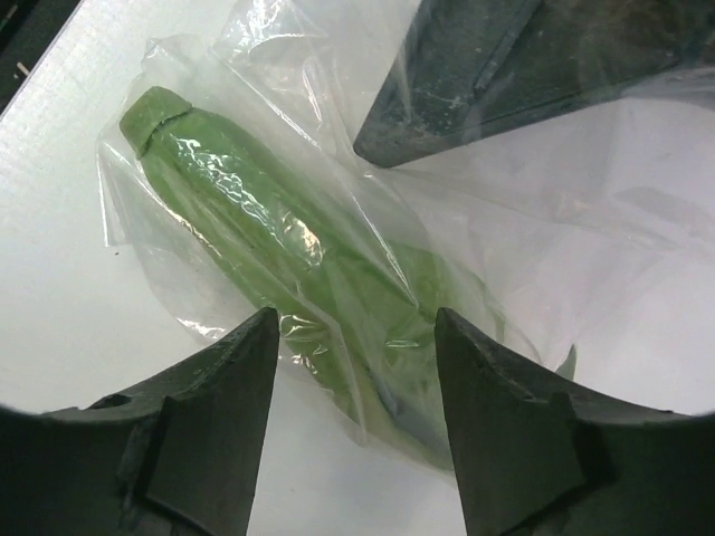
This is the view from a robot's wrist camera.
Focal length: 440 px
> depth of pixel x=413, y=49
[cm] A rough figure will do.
12
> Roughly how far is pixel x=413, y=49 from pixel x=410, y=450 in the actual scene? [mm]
140
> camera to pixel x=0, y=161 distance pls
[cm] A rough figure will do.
15
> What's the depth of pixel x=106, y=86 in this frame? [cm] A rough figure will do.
16
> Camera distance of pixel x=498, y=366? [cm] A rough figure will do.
9
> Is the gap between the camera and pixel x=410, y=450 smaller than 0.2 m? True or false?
True.
